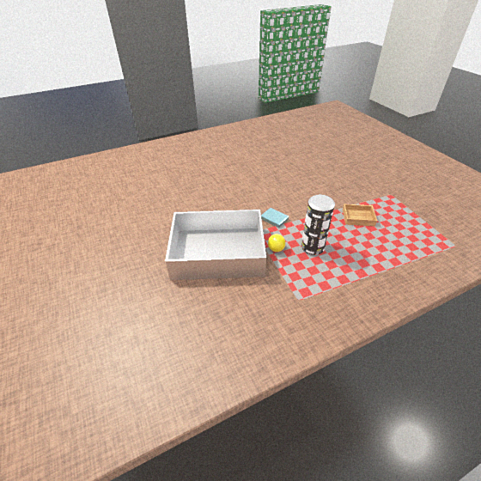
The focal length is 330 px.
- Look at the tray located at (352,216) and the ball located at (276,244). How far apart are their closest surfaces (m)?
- approximately 0.178 m
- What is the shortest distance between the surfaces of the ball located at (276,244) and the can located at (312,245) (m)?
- approximately 0.038 m
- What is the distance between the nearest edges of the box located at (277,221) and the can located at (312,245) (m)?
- approximately 0.075 m
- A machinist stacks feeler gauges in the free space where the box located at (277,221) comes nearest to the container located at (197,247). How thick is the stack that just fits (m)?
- approximately 0.030 m
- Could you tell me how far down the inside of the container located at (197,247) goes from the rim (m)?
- approximately 0.054 m
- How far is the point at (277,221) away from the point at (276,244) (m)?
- approximately 0.105 m
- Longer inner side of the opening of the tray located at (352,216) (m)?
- approximately 0.067 m
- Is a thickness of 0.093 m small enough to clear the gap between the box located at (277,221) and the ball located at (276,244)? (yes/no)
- no
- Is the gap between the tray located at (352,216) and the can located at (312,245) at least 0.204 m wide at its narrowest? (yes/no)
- no
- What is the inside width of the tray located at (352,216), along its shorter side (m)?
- approximately 0.056 m
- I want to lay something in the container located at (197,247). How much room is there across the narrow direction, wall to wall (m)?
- approximately 0.148 m
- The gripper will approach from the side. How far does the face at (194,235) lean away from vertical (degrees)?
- approximately 90 deg
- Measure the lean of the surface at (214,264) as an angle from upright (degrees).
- approximately 1 deg
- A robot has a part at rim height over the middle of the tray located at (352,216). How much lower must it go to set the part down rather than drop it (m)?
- approximately 0.016 m
